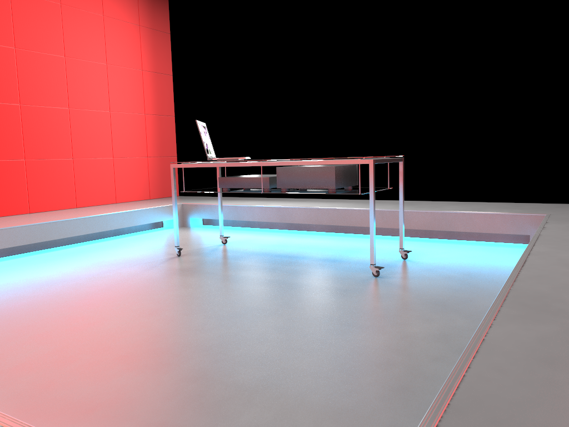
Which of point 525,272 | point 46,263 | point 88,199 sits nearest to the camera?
point 525,272

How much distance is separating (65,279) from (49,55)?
273 cm

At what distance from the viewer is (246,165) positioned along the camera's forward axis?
321 centimetres

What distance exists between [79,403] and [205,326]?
27.4 inches

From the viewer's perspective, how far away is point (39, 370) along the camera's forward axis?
66.5 inches

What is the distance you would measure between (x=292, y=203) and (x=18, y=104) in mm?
2681

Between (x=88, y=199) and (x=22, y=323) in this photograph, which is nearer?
(x=22, y=323)

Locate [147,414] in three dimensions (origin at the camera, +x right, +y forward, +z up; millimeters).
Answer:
(-382, 1375, -560)

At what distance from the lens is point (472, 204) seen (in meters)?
4.25

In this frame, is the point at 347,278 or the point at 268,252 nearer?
the point at 347,278

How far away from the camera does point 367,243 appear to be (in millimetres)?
3913

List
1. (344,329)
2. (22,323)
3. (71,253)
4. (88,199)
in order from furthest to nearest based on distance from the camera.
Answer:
1. (88,199)
2. (71,253)
3. (22,323)
4. (344,329)

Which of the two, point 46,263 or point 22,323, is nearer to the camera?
point 22,323

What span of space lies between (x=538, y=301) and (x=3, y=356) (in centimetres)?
185

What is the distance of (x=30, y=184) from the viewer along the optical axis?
181 inches

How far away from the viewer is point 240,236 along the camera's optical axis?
447 centimetres

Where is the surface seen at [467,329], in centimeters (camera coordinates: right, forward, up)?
(73, 195, -46)

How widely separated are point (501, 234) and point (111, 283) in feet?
9.31

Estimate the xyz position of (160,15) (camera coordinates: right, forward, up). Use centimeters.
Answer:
(-149, 591, 238)

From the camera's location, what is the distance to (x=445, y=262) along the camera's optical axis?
317cm

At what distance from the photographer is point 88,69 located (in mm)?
5086

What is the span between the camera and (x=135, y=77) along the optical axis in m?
5.62

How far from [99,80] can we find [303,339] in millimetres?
4315
